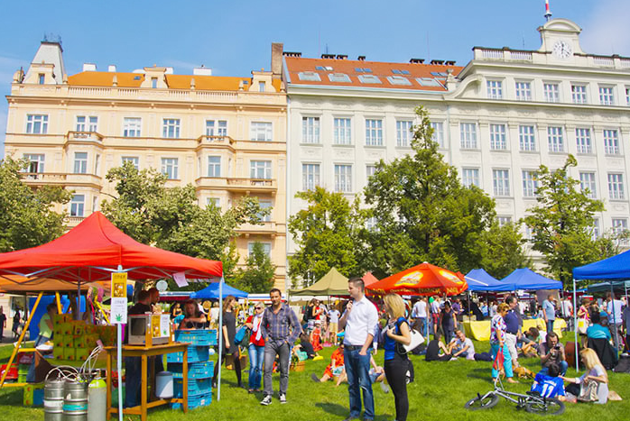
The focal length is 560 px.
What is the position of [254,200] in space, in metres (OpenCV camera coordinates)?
(-3.31, -0.55, 30.67)

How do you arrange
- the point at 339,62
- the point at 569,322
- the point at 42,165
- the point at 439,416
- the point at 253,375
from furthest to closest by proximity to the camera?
1. the point at 339,62
2. the point at 42,165
3. the point at 569,322
4. the point at 253,375
5. the point at 439,416

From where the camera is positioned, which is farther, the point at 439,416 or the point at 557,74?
the point at 557,74

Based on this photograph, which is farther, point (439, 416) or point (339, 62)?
point (339, 62)

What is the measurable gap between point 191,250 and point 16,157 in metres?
20.5

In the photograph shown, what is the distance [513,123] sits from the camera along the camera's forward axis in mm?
44761

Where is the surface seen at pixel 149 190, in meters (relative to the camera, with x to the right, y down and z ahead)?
(-8.28, -0.99, 27.69)

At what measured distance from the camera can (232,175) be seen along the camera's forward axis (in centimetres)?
4090

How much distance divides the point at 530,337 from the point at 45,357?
13777mm

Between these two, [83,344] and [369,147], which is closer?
[83,344]

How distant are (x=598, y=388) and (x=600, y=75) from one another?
43185 mm

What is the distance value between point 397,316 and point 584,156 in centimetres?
4312

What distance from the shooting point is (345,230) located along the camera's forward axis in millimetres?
35382

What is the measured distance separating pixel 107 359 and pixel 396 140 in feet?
122

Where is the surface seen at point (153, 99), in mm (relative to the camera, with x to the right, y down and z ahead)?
(-12017, -8279, 41311)

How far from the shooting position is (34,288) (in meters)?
14.9

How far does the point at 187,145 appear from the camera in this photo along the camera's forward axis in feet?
135

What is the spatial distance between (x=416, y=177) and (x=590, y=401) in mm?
23255

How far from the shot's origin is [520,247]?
123ft

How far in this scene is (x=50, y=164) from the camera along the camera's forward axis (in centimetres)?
3944

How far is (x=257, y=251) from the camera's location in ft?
124

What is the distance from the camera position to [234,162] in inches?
1625

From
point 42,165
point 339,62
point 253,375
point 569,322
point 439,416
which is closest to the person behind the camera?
point 439,416
